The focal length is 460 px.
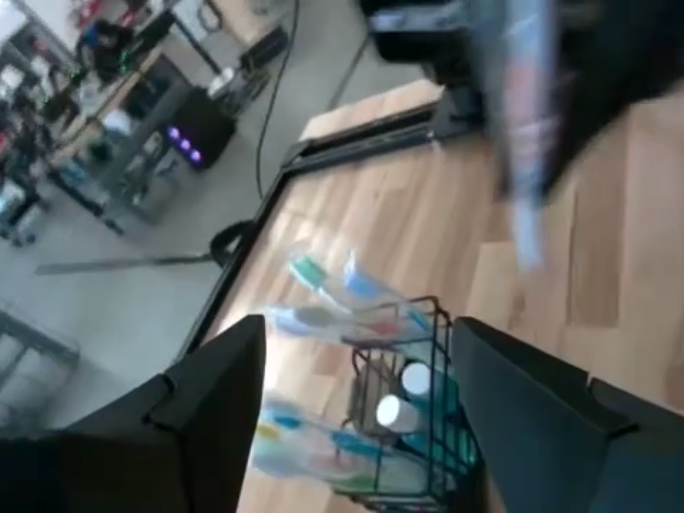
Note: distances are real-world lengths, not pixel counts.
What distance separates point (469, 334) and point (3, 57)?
4674mm

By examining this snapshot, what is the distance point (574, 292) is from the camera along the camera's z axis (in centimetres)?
42.5

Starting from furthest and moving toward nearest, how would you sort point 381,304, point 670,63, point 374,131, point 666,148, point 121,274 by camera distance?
point 121,274 > point 374,131 > point 666,148 > point 381,304 > point 670,63

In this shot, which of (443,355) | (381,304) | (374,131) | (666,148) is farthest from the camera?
(374,131)

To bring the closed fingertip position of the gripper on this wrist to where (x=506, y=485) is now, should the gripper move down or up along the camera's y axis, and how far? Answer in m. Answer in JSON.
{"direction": "down", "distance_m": 0.020}

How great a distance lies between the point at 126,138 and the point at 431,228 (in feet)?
11.707

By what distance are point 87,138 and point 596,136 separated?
3.987 m

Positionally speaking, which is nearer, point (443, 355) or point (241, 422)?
point (241, 422)

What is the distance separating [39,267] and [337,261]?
4.757m

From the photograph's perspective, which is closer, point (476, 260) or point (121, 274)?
point (476, 260)

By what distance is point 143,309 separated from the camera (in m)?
2.836

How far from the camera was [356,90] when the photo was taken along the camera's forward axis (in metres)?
3.076

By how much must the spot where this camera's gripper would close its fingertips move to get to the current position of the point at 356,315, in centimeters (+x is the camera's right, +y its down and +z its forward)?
(0.7, 2.3, 22.9)

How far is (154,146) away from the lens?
144.19 inches

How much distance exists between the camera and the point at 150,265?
125.08 inches

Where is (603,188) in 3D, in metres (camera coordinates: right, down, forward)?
(0.261, -0.068, 0.477)

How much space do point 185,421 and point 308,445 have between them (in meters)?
0.245

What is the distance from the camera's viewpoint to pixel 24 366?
9.628 ft

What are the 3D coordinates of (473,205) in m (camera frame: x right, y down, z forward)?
(0.156, -0.060, 0.562)

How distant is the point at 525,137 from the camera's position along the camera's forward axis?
0.529 ft

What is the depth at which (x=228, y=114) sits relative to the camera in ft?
13.183

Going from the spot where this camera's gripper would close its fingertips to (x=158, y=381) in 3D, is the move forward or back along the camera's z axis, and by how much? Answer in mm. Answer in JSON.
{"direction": "back", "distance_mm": 40}

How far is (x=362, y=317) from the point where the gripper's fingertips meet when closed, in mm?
230

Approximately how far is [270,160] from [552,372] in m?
3.220

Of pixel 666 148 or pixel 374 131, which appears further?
pixel 374 131

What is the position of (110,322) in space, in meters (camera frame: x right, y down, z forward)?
(-1.545, 0.442, 2.974)

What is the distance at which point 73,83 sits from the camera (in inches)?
137.51
